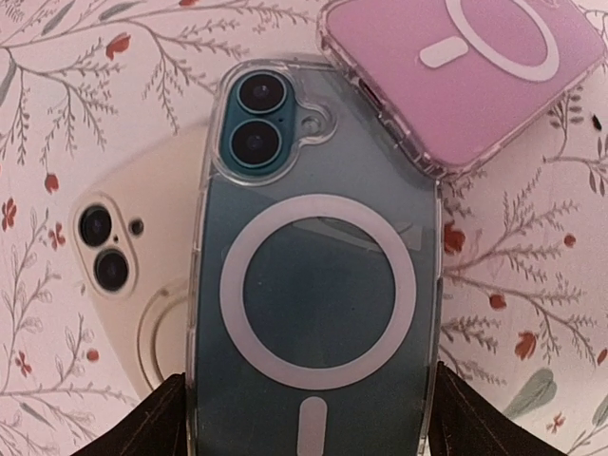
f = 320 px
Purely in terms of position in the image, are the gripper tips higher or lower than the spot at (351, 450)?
higher
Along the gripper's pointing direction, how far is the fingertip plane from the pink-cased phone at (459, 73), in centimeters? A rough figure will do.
4
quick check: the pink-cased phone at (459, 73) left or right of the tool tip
right
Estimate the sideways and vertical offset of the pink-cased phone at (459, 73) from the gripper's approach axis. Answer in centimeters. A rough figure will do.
5 right, 9 up
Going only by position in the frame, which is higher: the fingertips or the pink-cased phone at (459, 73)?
the pink-cased phone at (459, 73)
